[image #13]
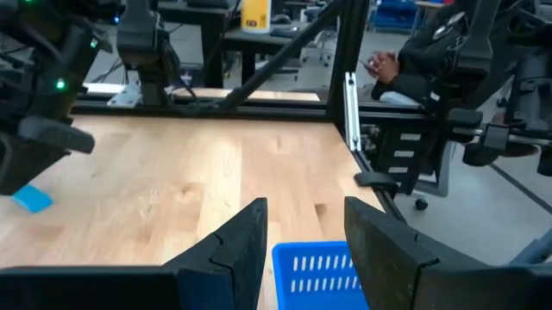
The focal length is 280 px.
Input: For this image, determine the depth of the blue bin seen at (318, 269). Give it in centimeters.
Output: 23.5
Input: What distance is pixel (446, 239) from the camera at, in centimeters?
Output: 136.2
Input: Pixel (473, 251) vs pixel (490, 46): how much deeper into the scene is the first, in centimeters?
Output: 80.6
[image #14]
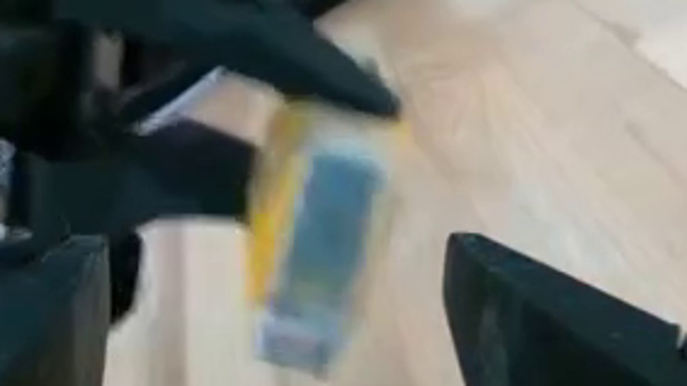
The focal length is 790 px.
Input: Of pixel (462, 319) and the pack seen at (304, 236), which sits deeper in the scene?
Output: pack seen at (304, 236)
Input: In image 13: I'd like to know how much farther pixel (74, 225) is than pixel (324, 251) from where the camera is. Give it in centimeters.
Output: 6.6
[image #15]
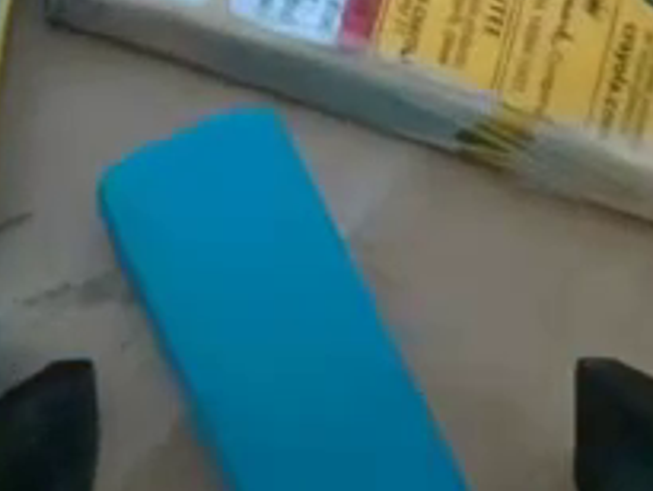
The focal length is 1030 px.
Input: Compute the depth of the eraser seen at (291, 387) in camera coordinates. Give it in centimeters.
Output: 9.4
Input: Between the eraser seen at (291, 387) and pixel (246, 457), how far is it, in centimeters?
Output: 0.7
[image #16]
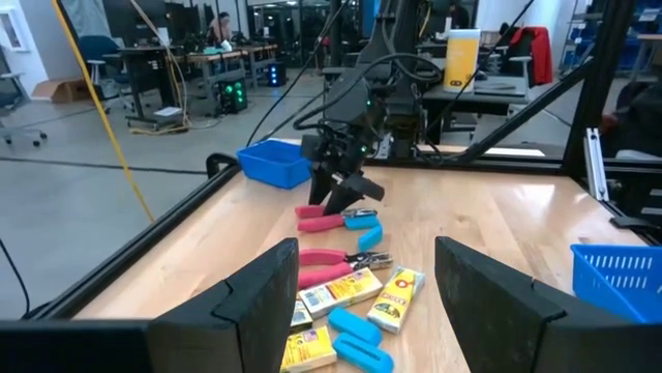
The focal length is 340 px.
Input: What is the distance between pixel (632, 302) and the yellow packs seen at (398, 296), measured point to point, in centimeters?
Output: 26.8
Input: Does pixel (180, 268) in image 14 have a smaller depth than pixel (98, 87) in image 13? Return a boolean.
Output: true
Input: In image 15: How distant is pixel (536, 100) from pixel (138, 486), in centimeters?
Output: 5.4
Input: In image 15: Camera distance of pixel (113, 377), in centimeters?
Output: 10.3
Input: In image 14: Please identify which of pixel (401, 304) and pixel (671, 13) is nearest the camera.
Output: pixel (401, 304)
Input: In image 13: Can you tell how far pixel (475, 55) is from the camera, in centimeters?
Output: 51.3
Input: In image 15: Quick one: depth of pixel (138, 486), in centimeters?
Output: 10.1
